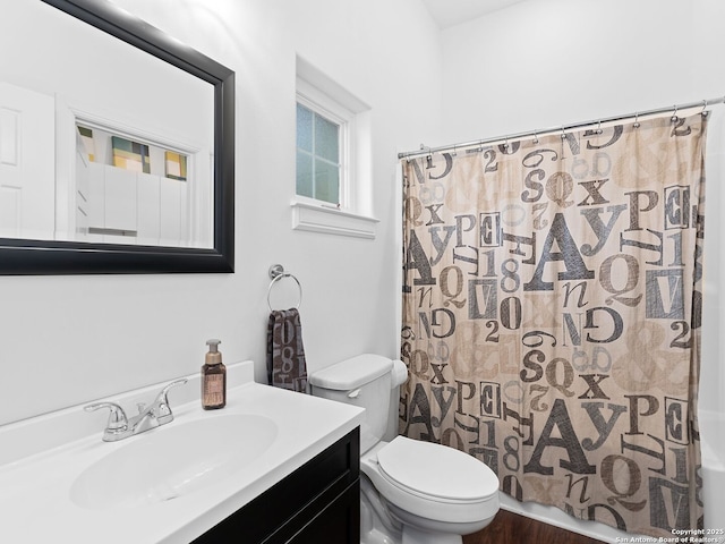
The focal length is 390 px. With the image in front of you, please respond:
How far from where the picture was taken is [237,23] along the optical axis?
4.07ft

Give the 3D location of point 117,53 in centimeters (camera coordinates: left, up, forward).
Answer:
(60, 53, 95)

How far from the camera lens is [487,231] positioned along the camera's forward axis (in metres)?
1.90

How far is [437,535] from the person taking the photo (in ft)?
4.49

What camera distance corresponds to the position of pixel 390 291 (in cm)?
211

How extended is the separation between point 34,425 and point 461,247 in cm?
170

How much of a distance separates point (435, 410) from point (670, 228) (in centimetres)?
132

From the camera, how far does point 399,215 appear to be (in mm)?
2148

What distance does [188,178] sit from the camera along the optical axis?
112 cm

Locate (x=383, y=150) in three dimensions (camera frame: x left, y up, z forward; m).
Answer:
(-0.11, 0.64, 2.05)

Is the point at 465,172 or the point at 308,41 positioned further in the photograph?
the point at 465,172

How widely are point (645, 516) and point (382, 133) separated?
6.83 feet

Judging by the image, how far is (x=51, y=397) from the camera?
0.85m

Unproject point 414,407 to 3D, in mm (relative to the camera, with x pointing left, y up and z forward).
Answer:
(-277, -728, 2098)

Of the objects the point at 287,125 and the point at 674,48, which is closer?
the point at 287,125

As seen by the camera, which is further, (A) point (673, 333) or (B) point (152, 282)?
(A) point (673, 333)

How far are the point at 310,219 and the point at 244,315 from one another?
46 cm

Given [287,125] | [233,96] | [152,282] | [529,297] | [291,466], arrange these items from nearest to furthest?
[291,466]
[152,282]
[233,96]
[287,125]
[529,297]

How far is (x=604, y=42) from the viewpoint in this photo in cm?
222

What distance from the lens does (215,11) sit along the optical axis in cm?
117

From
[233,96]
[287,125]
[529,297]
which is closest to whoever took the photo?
[233,96]

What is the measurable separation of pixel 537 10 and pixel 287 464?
2841mm

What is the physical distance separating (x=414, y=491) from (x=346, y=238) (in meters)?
1.03
